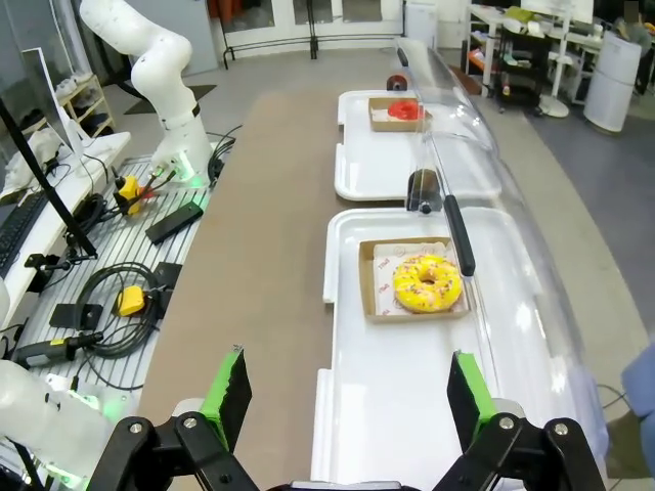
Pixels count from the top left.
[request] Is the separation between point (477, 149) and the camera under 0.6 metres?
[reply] Yes
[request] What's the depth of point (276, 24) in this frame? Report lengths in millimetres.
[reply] The camera is 3689 millimetres from point (276, 24).
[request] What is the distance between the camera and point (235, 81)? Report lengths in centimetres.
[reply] The camera is 344.2 centimetres from point (235, 81).
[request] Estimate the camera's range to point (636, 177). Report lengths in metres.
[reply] Approximately 1.999 metres.
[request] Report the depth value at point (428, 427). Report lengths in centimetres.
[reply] Estimated at 37.4 centimetres.
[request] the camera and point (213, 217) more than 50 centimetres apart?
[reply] Yes
